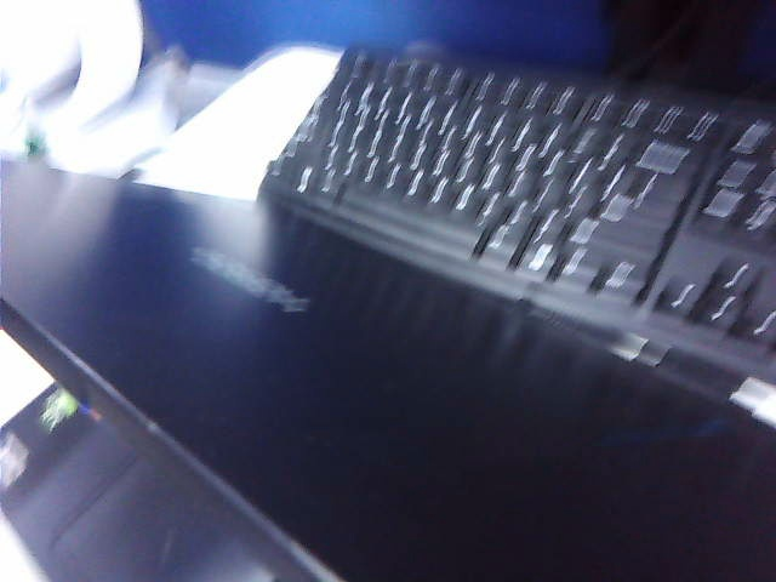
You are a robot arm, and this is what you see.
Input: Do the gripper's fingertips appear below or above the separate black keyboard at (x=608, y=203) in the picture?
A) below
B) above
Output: A)
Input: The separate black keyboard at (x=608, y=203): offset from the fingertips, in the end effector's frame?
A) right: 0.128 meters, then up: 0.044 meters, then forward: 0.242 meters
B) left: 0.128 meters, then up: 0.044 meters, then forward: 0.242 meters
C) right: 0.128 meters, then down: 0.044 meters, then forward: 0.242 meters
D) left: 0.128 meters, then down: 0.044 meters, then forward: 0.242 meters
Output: C)
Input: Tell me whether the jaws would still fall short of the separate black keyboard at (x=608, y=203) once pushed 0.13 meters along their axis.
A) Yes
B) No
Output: A)
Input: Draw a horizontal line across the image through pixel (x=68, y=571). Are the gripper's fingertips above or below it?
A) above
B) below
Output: A)
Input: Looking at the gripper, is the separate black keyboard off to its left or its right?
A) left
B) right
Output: B)
